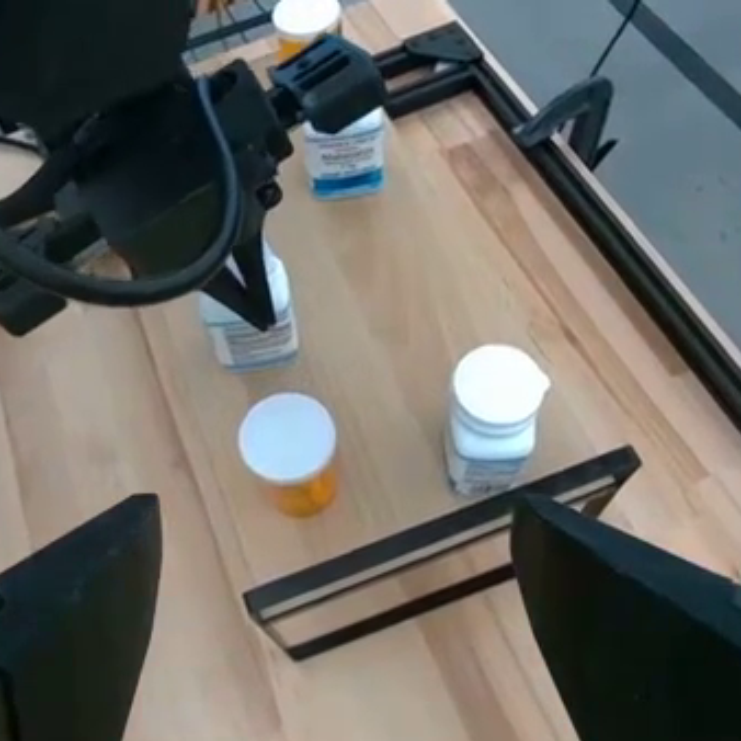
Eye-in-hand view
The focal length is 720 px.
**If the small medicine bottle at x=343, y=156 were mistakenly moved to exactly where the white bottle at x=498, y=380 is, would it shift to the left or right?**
Right.

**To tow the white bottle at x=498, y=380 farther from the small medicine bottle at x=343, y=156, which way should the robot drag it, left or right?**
Right.

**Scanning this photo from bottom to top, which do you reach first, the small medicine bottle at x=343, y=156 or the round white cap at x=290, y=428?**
The round white cap.

